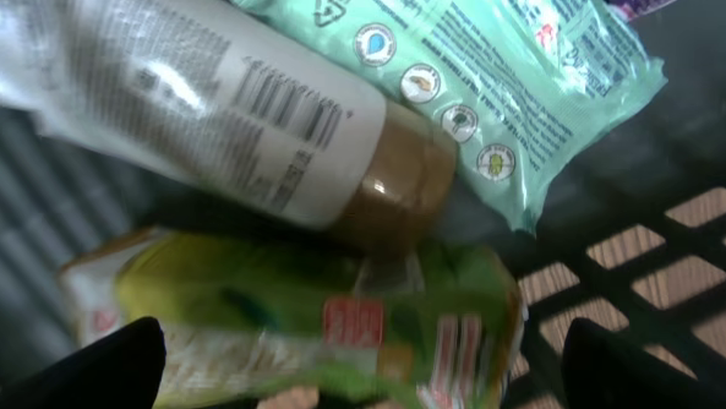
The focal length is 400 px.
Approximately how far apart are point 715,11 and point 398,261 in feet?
0.525

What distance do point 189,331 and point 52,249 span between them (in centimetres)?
9.0

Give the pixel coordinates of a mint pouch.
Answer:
(490, 64)

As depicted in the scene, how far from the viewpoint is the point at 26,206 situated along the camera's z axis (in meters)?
0.152

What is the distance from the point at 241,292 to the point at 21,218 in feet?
0.349

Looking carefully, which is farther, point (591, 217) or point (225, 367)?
point (591, 217)

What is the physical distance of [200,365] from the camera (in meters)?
0.114

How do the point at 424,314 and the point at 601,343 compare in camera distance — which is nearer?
the point at 601,343

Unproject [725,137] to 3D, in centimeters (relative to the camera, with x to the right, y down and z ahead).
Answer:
(15.3, -2.8, 16.9)

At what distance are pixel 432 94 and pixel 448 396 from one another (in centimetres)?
9.7

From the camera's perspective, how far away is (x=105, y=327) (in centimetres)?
11.8

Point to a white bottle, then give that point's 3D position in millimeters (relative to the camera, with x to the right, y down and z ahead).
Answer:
[197,90], at (-44, -30, 104)

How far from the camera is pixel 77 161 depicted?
5.88 inches

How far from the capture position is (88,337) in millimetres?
119

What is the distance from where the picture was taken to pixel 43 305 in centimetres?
16.4

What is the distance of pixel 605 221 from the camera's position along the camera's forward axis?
168mm

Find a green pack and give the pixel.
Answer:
[295,321]

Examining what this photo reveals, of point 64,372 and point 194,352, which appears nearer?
point 64,372

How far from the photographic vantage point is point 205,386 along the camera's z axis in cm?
11.5

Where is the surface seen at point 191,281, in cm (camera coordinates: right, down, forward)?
(-5.3, 2.4, 12.1)
